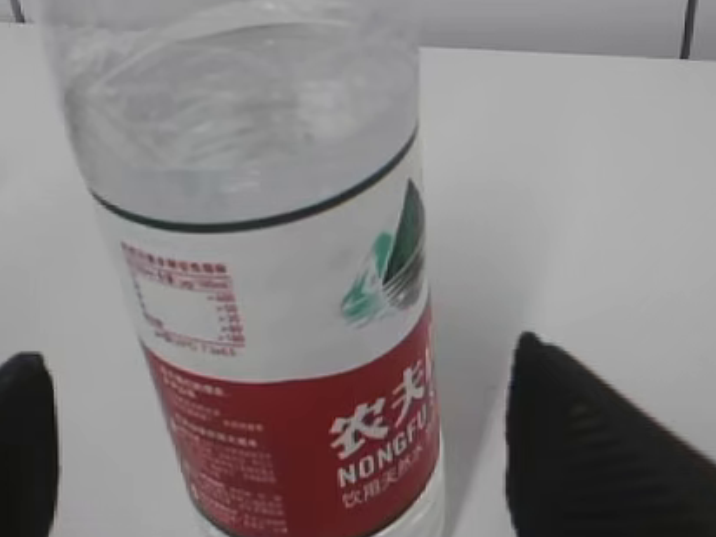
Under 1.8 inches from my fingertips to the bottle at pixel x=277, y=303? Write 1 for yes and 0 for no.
1
